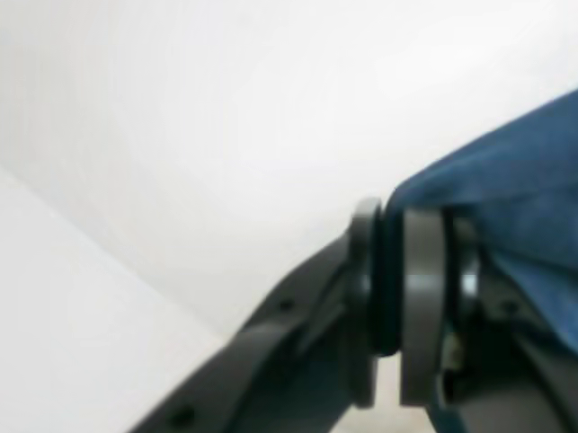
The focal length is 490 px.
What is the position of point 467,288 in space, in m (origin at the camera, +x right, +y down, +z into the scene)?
(0.033, 0.013, 0.086)

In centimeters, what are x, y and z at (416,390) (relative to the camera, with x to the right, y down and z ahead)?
(2.6, 3.5, 9.4)

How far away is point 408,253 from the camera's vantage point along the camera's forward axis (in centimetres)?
9.1

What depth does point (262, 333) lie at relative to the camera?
0.259 ft

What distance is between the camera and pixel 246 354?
74 mm

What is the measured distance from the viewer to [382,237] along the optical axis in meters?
0.102

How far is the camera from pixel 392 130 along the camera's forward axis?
49.5 centimetres

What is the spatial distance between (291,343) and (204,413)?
18 millimetres

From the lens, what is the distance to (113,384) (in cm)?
62.7

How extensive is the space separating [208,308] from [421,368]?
66.1 cm

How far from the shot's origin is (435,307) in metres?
0.087

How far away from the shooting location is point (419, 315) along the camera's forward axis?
8.9cm

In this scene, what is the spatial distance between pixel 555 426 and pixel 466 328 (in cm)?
3.2

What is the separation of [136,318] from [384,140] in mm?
397

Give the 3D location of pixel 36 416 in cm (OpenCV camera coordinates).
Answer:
(-26.0, 21.3, 57.2)

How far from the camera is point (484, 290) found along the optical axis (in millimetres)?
85

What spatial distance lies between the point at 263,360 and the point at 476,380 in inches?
1.61
